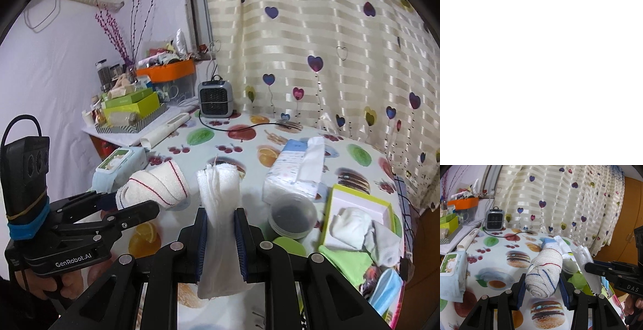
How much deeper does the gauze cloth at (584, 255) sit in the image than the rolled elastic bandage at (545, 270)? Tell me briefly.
4.4 cm farther.
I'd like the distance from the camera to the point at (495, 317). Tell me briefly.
12.1 cm.
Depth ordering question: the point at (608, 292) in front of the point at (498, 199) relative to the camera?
yes
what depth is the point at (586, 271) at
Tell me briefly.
It's roughly 13.2 cm from the lens.
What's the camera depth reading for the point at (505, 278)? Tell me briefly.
Estimated at 22.4 cm.
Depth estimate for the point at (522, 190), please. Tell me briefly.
Approximately 51.4 cm.
